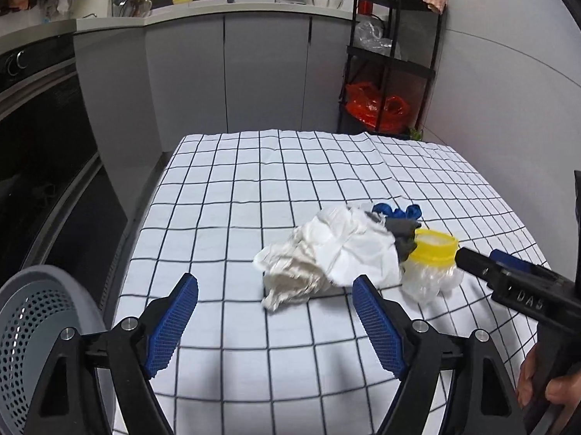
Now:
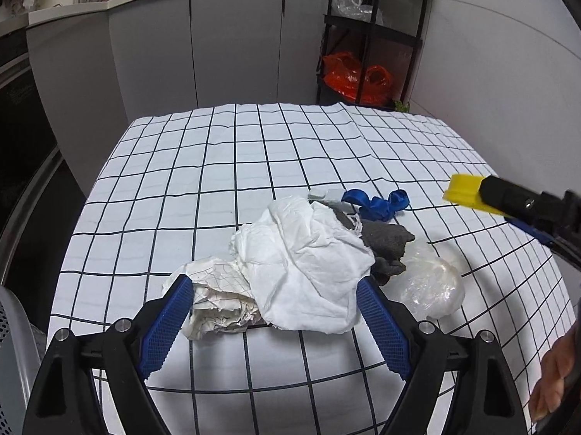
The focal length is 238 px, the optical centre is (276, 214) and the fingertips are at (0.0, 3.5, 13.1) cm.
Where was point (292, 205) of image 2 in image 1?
[336, 211]
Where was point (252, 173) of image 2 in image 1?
[301, 189]
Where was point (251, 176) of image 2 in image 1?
[301, 191]
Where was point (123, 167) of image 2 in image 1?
[185, 176]
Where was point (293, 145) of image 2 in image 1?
[330, 168]
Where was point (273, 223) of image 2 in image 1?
[323, 223]
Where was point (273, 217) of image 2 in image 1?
[322, 220]
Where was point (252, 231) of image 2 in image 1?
[312, 224]
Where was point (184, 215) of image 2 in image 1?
[250, 218]
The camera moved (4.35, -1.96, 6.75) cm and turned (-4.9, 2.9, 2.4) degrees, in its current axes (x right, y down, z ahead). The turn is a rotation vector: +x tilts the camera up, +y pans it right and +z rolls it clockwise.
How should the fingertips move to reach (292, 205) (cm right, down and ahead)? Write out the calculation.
Same point in image 1: (336, 211)
Lens distortion: too large to triangulate
Depth by eye ≈ 14.1 cm
Right of the camera = (x − centre x) × depth / focal length = (292 − 276) × 14.1 / 238 = 0.9 cm
Down from the camera = (y − centre y) × depth / focal length = (205 − 214) × 14.1 / 238 = -0.5 cm
Offset = (right, down, depth) − fingertips = (0.9, -0.5, 14.1) − (0.0, 3.5, 13.1) = (0.9, -4.0, 1.0) cm
Between the fingers? no
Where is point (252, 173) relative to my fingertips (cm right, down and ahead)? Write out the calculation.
Same point in image 1: (301, 189)
Lens distortion: small
Without the rotation = (301, 189) rotated by (4.9, -2.9, -2.4) degrees = (288, 168)
Parallax in x = 288 − 252 = 36 px
Pixels from centre = 288 − 276 = 12 px
Depth = (focal length × move right − pixels from centre × move ahead) / parallax = (238 × 4.35 − 12 × 6.75) / 36 = (1035.3 − 81) / 36 = 954.3 / 36 = 26.5 cm
Right of the camera = (x − centre x) × depth / focal length = (252 − 276) × 26.5 / 238 = -2.7 cm
Down from the camera = (y − centre y) × depth / focal length = (173 − 214) × 26.5 / 238 = -4.6 cm
Offset = (right, down, depth) − fingertips = (-2.7, -4.6, 26.5) − (0.0, 3.5, 13.1) = (-2.7, -8.1, 13.4) cm
Between the fingers? no
